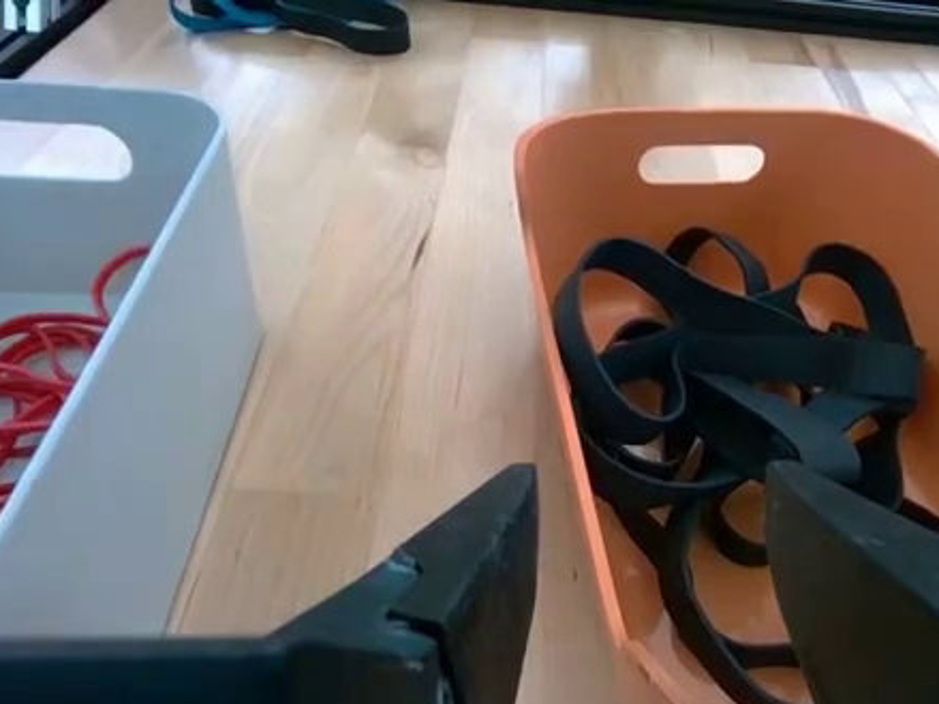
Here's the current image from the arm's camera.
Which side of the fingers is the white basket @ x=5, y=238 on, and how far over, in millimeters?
left by 208
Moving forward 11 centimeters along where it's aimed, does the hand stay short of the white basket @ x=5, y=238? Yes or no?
yes
